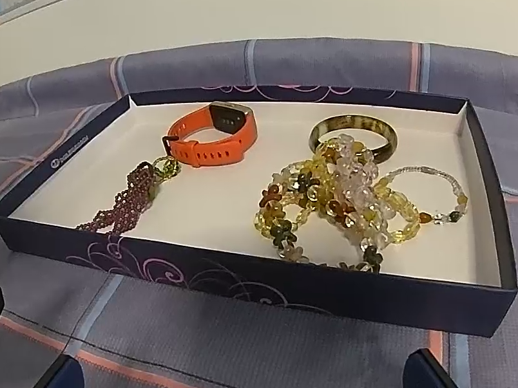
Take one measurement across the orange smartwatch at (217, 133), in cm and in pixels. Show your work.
Real size ≈ 6.8 cm
Edges: (162, 138), (256, 131)
Apparent size = √((256 − 162)² + (138 − 131)²) = 94 px
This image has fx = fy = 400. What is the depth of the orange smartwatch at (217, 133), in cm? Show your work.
Distance from the camera = focal length × real size ÷ apparent size = 400 × 6.8 ÷ 94 = 28.9 cm
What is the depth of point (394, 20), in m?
0.31
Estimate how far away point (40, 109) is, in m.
0.48
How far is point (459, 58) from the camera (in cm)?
29.6
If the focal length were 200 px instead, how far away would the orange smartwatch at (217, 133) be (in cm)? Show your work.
Distance from the camera = focal length × real size ÷ apparent size = 200 × 6.8 ÷ 94 = 14.5 cm
